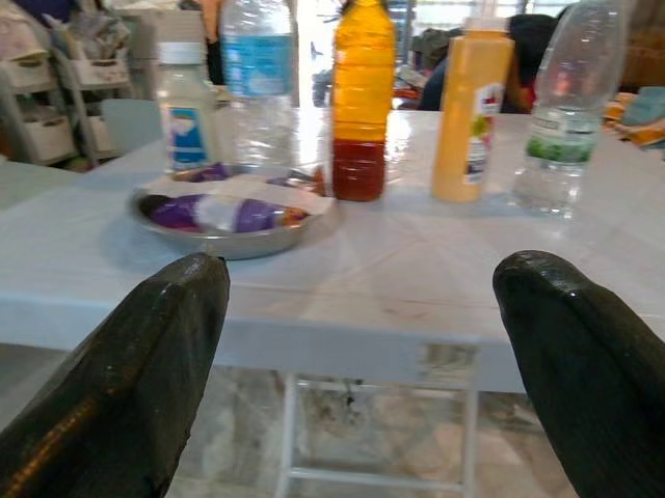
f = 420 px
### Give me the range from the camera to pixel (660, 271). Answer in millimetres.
324 millimetres, roughly.

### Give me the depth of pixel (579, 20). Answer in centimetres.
I'd estimate 35.7 centimetres.

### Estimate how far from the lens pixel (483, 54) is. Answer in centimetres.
Depth: 37.6 centimetres.

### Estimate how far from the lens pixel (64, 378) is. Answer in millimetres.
Its depth is about 56 millimetres.

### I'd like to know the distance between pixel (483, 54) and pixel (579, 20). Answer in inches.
Roughly 3.2 inches.

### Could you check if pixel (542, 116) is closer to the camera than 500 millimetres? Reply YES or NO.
YES

